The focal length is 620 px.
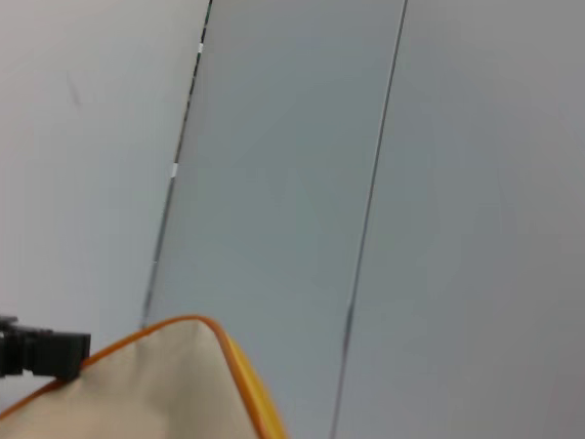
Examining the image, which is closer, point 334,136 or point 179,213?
point 334,136

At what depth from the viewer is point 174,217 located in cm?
96.1

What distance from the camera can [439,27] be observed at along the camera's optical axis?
650 millimetres

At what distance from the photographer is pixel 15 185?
0.846 m

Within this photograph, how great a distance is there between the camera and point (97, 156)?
91.8 cm

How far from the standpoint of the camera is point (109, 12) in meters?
0.906

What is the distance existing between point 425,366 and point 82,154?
1.901 ft

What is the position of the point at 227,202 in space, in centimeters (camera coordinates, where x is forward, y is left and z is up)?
(86.6, 9.0, 2.4)

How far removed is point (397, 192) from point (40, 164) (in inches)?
19.92

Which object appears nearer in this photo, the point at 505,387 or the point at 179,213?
the point at 505,387

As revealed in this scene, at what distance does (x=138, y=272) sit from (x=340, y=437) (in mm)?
459

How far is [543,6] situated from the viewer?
1.870ft

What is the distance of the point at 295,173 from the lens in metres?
0.772

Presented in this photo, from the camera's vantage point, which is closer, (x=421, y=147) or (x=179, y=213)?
(x=421, y=147)

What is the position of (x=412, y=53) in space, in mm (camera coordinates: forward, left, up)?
(669, -129, 178)

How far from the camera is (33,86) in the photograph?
2.785 feet

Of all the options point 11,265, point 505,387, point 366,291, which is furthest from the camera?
point 11,265

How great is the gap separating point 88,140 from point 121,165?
0.202 feet

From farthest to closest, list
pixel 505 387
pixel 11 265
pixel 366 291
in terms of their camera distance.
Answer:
pixel 11 265 → pixel 366 291 → pixel 505 387

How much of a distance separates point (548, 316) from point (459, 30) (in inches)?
11.77

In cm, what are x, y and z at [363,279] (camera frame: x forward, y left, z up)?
(66.3, -7.6, -6.4)

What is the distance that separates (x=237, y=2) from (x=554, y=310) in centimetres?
65.5

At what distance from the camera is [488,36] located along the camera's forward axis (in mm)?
605
